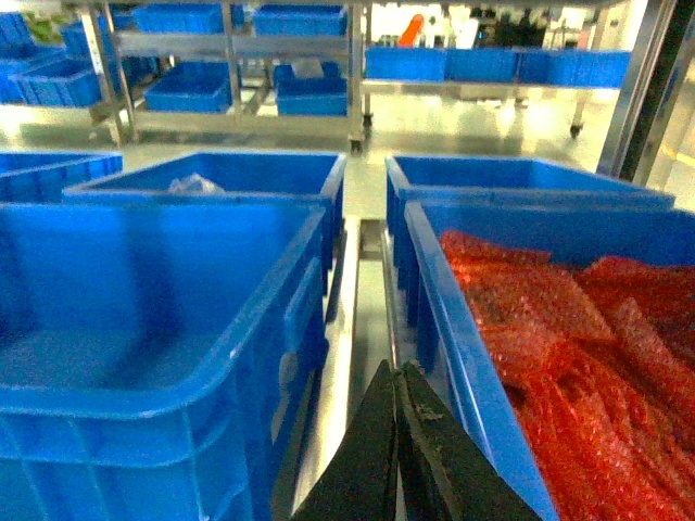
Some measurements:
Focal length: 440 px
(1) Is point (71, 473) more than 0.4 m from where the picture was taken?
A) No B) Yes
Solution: A
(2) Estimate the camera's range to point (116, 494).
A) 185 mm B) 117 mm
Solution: A
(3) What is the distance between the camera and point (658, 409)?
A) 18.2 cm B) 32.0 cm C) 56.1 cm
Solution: B
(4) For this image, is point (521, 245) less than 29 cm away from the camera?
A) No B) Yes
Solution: A
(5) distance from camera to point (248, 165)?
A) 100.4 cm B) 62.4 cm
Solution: A
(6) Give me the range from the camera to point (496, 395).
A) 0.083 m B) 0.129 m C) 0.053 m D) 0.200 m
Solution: D
